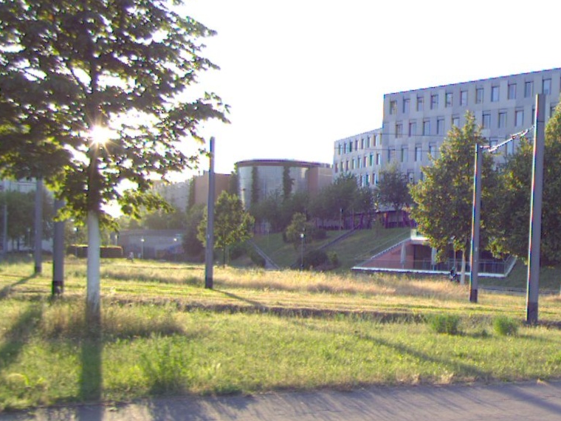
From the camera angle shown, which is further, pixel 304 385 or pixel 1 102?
pixel 1 102

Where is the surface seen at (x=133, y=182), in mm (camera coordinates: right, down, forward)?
(-2735, -480, 14790)

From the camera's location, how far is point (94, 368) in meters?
8.93

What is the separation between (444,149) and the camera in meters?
41.9

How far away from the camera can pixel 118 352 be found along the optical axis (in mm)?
10203

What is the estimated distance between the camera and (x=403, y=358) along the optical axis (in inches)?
403

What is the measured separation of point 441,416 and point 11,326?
338 inches

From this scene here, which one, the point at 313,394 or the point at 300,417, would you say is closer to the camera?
the point at 300,417

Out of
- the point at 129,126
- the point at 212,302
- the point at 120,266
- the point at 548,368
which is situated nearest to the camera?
the point at 548,368

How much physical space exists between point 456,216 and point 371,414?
34280 mm

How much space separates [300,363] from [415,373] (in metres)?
1.60

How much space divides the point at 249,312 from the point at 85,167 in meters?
7.00

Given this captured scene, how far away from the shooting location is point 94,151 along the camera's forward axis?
11.9m

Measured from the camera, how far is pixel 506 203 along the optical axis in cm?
3850

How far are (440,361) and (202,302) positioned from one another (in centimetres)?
1333

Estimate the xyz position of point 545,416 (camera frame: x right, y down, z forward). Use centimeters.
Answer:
(265, 198, 683)

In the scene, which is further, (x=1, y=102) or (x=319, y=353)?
(x=1, y=102)

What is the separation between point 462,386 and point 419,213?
110ft

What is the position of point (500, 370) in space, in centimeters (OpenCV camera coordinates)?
(290, 203, 920)

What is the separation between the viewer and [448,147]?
41.9m

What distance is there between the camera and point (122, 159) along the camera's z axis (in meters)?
12.5

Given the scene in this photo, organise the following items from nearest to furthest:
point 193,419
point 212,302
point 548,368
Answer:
point 193,419 → point 548,368 → point 212,302

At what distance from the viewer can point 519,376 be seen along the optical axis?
901 centimetres
